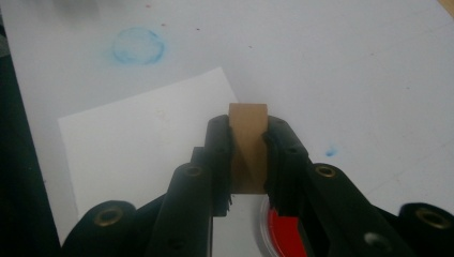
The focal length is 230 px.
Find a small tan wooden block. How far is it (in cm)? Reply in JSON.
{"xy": [247, 115], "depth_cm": 9.9}
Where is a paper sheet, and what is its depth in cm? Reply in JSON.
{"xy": [131, 138], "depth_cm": 19.4}
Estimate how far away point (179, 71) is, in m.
0.223
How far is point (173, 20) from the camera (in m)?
0.243
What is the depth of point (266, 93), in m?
0.227
